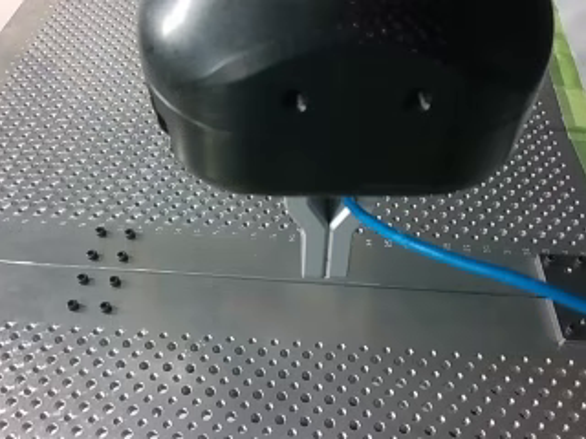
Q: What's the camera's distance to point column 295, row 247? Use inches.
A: 22.4 inches
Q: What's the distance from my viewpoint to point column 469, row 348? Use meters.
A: 0.496 meters
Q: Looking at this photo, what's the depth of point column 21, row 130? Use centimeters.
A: 67.9 centimeters
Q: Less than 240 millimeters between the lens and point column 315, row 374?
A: no
